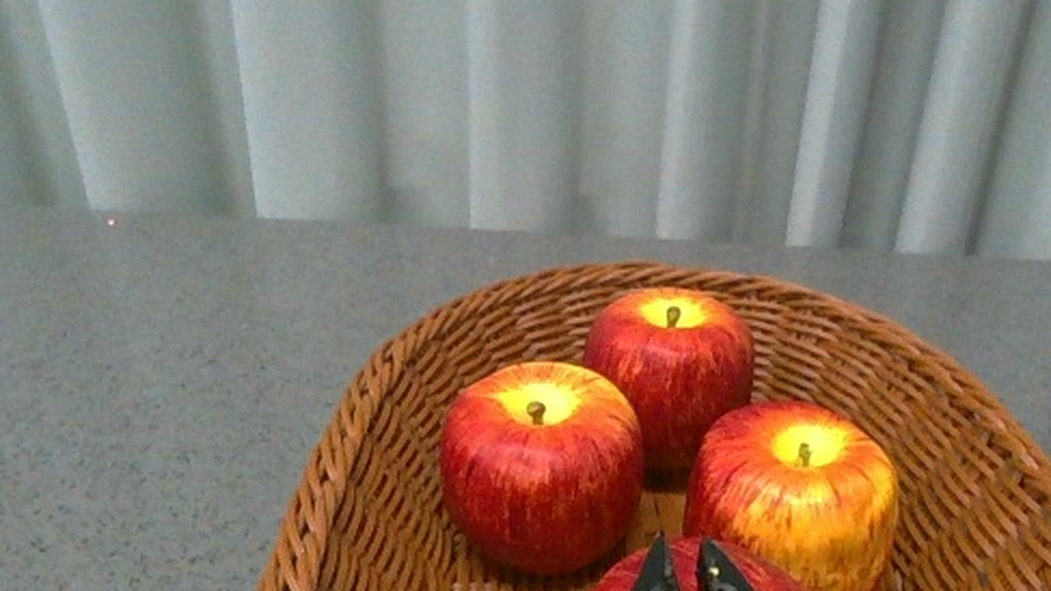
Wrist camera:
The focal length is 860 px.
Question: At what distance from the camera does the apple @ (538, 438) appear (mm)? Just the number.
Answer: 274

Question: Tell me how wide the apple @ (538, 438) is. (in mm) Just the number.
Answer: 66

